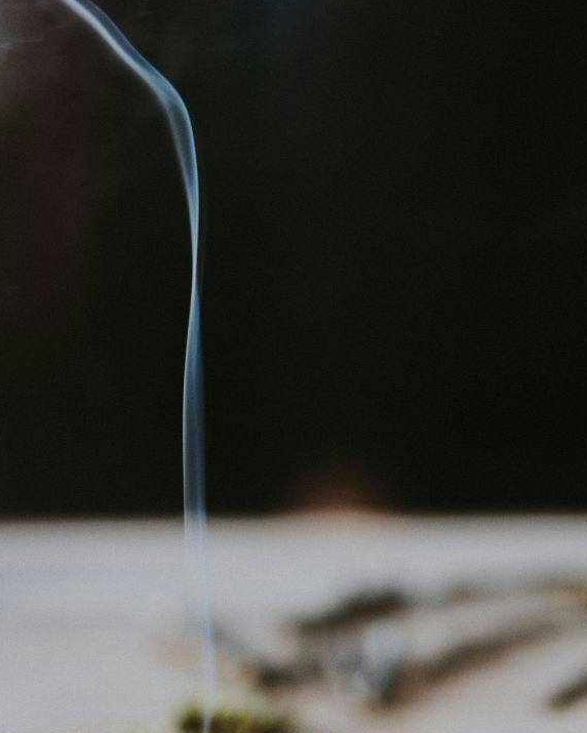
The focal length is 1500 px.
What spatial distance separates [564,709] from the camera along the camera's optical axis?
1.03m

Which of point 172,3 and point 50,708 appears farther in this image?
point 172,3

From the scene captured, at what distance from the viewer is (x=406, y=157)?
1348 mm

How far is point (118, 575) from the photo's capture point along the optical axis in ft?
4.23

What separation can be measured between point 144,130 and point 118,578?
39 cm

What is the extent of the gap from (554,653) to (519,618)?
38 mm

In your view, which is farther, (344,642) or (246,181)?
(246,181)

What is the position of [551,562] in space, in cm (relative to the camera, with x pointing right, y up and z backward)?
(23, -17, -132)

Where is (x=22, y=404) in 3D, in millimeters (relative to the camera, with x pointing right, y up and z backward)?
(-243, -34, -1337)

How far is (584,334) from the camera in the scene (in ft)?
4.59

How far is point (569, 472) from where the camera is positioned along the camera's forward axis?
1.42 meters

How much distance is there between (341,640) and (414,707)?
0.34 feet

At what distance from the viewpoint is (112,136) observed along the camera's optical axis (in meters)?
1.29

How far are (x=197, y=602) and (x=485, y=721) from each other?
0.30 metres

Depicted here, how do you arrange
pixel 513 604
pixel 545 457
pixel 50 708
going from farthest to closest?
pixel 545 457 > pixel 513 604 > pixel 50 708

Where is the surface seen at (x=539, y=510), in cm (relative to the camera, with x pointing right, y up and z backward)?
(23, -14, -142)

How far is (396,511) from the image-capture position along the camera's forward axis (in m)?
1.41

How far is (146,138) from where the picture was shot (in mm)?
1300

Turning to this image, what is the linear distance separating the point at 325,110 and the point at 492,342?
27 centimetres

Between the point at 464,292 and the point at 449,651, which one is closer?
the point at 449,651

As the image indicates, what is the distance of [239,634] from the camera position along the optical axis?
113 centimetres

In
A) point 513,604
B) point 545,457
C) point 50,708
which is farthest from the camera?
point 545,457

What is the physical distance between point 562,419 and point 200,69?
0.47 metres
